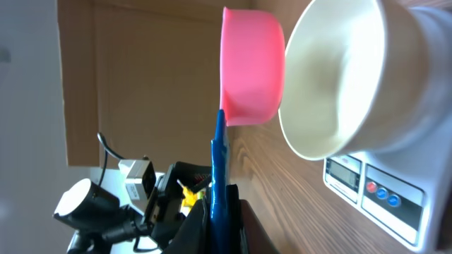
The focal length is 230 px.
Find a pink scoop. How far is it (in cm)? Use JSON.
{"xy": [251, 56], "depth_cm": 12.1}
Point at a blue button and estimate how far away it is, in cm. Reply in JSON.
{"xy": [382, 192], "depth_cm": 23.3}
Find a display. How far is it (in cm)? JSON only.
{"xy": [337, 170], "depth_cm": 30.4}
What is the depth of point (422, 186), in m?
0.192
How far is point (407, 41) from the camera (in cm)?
15.8
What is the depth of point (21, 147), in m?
2.304
